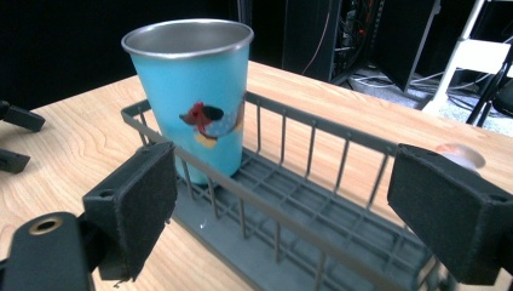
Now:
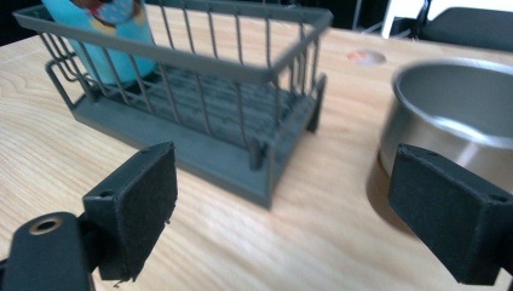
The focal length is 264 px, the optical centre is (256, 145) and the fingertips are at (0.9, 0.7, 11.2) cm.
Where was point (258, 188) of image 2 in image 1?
out of view
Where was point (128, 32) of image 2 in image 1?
[225, 141]
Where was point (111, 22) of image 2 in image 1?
[214, 135]
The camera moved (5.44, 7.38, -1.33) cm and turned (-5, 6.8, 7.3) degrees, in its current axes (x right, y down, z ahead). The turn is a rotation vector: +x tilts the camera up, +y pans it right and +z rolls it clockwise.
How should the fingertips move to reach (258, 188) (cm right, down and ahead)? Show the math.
In image 1: out of view, so can't triangulate
Depth ~ 17.9 cm
Right of the camera = (x - centre x) * depth / focal length = (258 - 256) * 17.9 / 264 = 0.1 cm
Down from the camera = (y - centre y) * depth / focal length = (188 - 145) * 17.9 / 264 = 2.9 cm
Offset = (right, down, depth) - fingertips = (0.1, 2.9, 17.9) - (0.9, 0.7, 11.2) = (-0.8, 2.2, 6.7) cm
If I closed now, would that point be between the fingertips? no
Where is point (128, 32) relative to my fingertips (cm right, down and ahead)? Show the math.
In image 1: (225, 141)
Lens distortion: small
Corrected for the turn = (225, 141) rotated by (5, -6.8, -7.3) degrees = (191, 124)
Shift in y = 124 - 32 = 92 px
Pixels from centre = 124 - 145 = -21 px
Depth = (focal length * move down - pixels from centre * move ahead) / shift = (264 * 7.38 - (-21) * (-1.33)) / 92 = (1948.32 - 27.93) / 92 = 1920.39 / 92 = 20.9 cm
Right of the camera = (x - centre x) * depth / focal length = (128 - 256) * 20.9 / 264 = -10.1 cm
Down from the camera = (y - centre y) * depth / focal length = (32 - 145) * 20.9 / 264 = -8.9 cm
Offset = (right, down, depth) - fingertips = (-10.1, -8.9, 20.9) - (0.9, 0.7, 11.2) = (-11.0, -9.6, 9.7) cm
If I closed now, would that point be between the fingertips? no
